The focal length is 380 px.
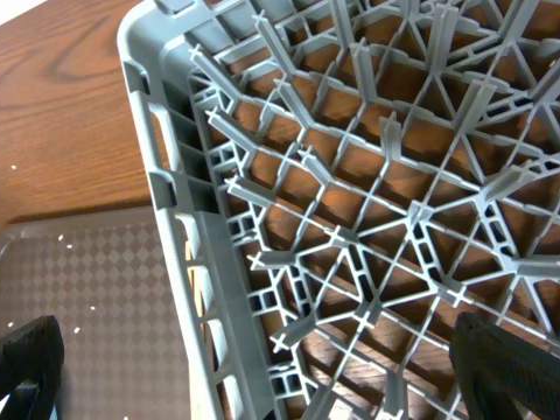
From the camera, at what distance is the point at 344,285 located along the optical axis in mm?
300

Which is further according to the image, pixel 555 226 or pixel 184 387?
pixel 184 387

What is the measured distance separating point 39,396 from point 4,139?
1.619ft

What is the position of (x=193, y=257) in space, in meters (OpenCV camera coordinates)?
(-0.064, 0.035, 0.277)

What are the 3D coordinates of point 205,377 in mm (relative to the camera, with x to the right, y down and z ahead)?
(-47, 105, 235)

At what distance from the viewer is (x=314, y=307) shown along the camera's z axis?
11.84 inches

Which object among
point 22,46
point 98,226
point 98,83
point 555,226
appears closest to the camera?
point 555,226

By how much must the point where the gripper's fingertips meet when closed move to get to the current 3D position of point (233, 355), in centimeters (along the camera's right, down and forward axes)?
(-2.8, 7.0, 17.6)

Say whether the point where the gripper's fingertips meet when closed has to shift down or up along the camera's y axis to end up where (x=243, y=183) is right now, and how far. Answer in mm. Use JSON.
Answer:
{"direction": "up", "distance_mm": 53}

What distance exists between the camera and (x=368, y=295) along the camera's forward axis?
0.967 ft

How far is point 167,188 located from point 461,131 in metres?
0.214

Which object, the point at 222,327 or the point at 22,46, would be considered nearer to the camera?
the point at 222,327

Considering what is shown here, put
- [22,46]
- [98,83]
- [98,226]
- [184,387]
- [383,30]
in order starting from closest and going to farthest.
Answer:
[383,30] → [184,387] → [98,226] → [98,83] → [22,46]

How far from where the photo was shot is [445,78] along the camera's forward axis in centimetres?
29.6

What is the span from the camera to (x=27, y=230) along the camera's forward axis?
16.35 inches

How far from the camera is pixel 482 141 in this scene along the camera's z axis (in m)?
0.283

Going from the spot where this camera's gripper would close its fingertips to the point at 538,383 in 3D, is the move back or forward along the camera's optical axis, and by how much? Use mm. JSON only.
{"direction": "back", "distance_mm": 26}

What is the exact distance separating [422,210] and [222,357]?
6.91 inches

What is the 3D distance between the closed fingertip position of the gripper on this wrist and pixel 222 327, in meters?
0.185

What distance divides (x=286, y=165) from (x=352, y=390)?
18.7 centimetres

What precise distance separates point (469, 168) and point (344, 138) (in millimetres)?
94

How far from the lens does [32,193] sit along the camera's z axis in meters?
0.427

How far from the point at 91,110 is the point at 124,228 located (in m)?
0.148

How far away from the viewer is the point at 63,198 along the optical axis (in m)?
0.411

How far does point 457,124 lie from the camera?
278 mm

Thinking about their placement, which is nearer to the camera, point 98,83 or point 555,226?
point 555,226

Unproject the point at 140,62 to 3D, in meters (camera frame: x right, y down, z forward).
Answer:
(-0.111, -0.117, 0.293)
